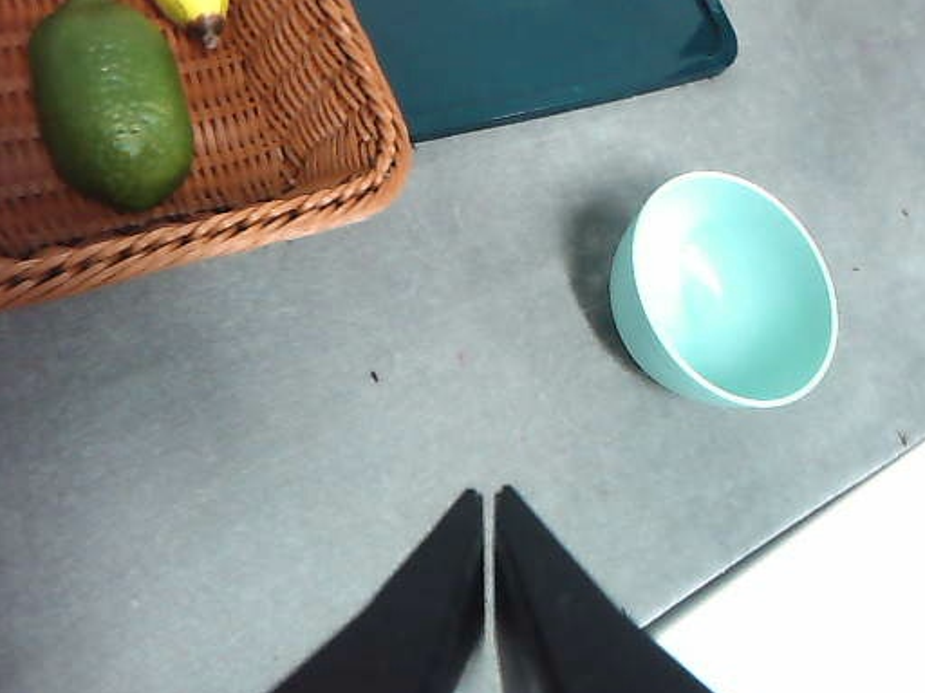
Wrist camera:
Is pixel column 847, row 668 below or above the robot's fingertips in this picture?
Below.

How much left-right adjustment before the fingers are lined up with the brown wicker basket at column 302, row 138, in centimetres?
Left 8.4 centimetres.

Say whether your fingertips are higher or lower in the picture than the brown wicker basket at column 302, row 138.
Lower.

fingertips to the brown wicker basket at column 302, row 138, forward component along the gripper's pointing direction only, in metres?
0.263 metres.

